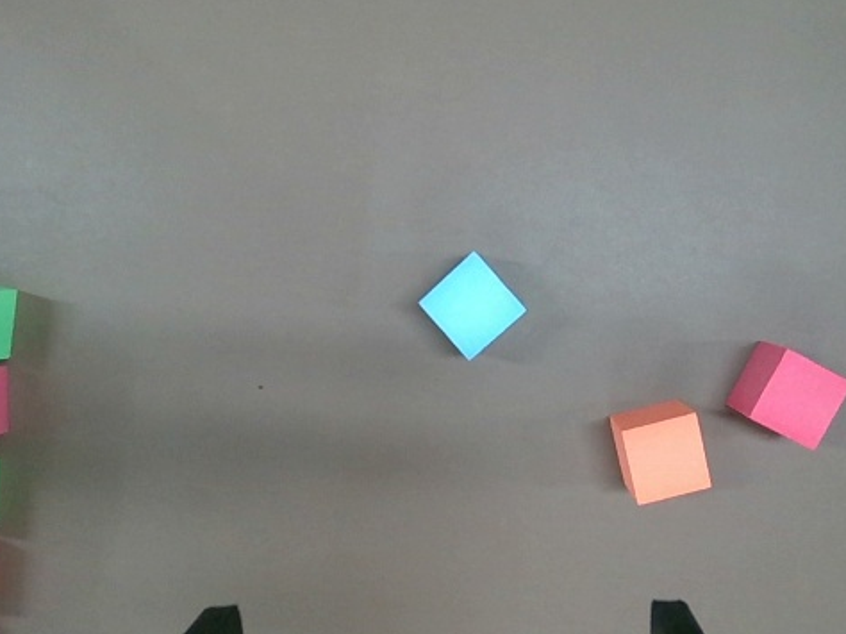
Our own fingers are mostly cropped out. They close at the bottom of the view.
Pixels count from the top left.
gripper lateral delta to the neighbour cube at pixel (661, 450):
14.6 cm to the right.
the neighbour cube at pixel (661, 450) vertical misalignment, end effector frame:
5.2 cm down.
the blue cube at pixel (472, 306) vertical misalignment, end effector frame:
6.1 cm up.
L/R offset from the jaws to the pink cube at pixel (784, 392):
24.2 cm to the right.
